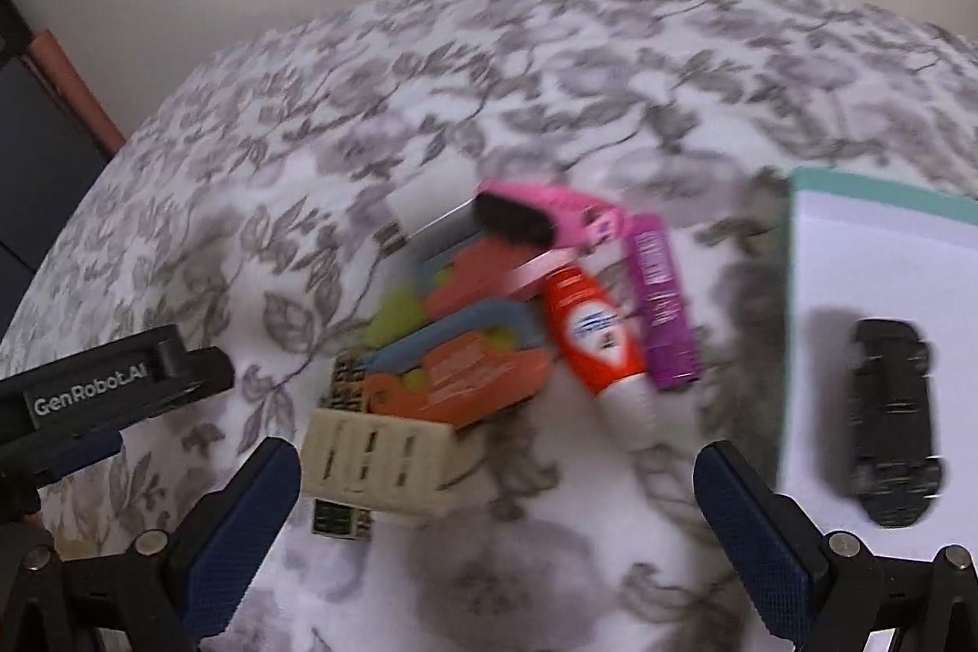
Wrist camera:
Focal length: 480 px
**Question:** Turn the picture upside down. Is the white cap seen at [628, 405] now to the left or right of the black toy car?
**Answer:** right

**Question:** Does nudging the black toy car toward the left edge of the picture mean closing in on the white cap seen at [628, 405] sideways?
**Answer:** yes

